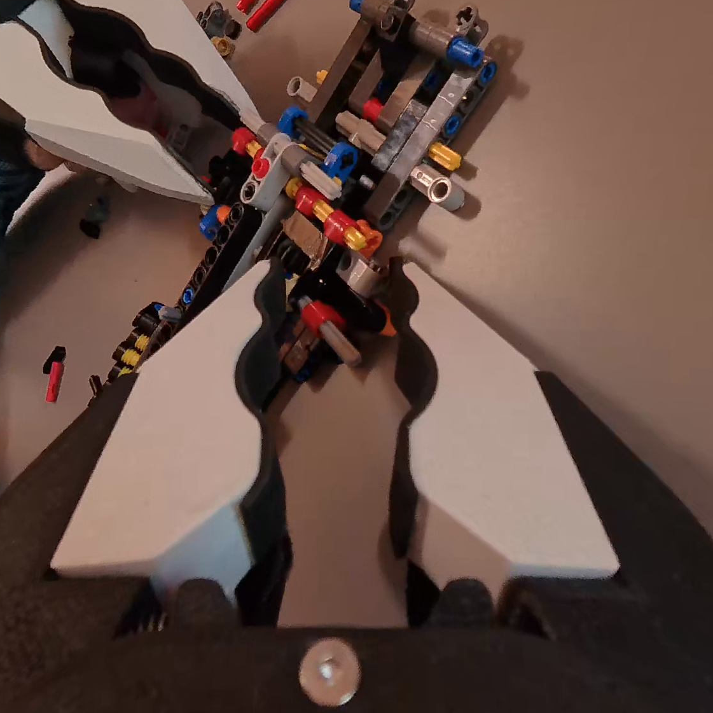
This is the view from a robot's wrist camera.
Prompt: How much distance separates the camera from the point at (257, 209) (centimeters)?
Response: 15.7 cm

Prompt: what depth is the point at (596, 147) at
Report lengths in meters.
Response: 0.123 m

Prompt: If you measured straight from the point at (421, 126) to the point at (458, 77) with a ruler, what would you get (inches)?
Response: 0.6 in

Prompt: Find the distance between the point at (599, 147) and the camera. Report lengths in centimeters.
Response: 12.2 cm

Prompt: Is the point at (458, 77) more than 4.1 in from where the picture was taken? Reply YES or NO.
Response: YES

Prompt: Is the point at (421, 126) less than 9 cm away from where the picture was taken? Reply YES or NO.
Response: NO

